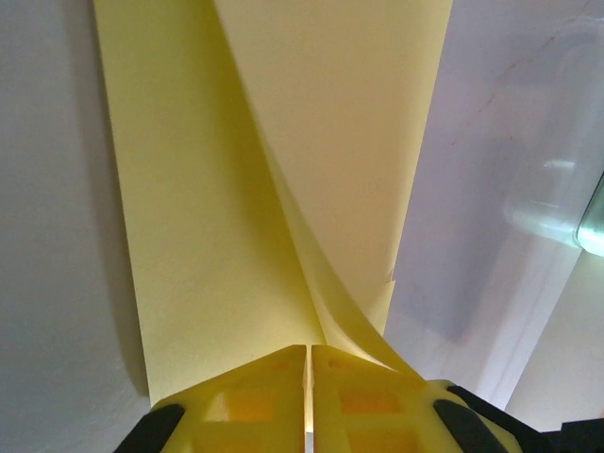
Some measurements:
Between the spot at (556,83) and the paper located at (237,209), the one more in the foreground is the paper located at (237,209).
The camera depth at the spot at (221,347) is 96 millimeters.
In camera coordinates, the spot at (356,107) has a depth of 98 millimeters.
In camera coordinates, the spot at (365,87) has a depth of 98 millimeters.
Along the camera's viewing axis, the spot at (195,412) is 61 millimeters out.
